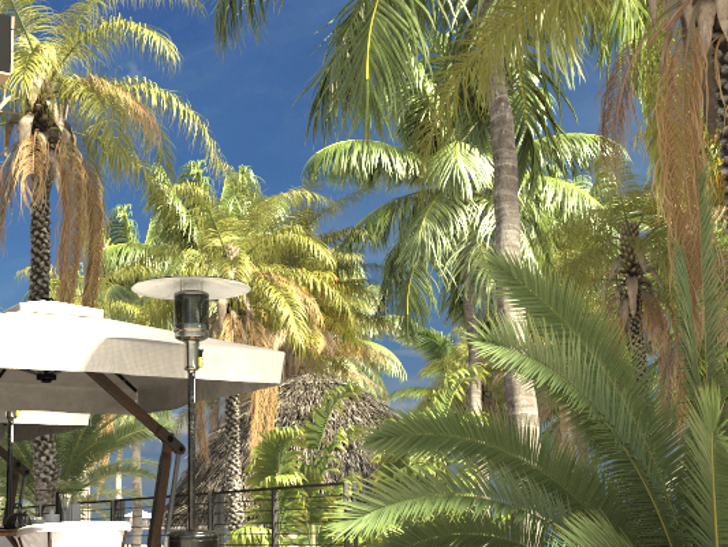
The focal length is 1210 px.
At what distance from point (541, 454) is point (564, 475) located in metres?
0.21

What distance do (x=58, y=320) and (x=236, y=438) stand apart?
17.0 m

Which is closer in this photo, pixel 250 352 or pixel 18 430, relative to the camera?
pixel 250 352

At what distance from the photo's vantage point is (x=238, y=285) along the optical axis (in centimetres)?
712

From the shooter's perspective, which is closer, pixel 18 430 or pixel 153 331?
pixel 153 331

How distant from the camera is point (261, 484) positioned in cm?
1598

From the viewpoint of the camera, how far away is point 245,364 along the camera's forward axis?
305 inches

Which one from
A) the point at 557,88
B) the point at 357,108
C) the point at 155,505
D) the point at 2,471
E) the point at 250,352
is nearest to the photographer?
the point at 250,352

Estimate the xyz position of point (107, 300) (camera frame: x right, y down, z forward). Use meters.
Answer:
(-9.84, 1.02, 46.17)

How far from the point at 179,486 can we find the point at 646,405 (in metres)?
20.2

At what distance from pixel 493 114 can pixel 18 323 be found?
988 cm

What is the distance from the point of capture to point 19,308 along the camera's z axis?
8.30 metres

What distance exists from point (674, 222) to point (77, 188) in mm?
13901

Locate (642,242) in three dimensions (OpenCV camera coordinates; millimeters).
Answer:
(5391, -584, 23684)

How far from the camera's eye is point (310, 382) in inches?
1095

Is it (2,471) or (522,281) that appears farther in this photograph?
(2,471)

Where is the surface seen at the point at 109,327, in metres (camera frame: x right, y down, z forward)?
(-1.65, 0.35, 7.81)

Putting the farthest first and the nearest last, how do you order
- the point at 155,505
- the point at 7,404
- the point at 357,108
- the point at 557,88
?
the point at 557,88
the point at 357,108
the point at 7,404
the point at 155,505

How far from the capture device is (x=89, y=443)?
72.7ft

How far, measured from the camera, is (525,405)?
49.0ft

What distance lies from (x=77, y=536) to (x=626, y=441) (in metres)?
3.35

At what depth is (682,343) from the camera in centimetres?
872

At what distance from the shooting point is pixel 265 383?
26.6ft
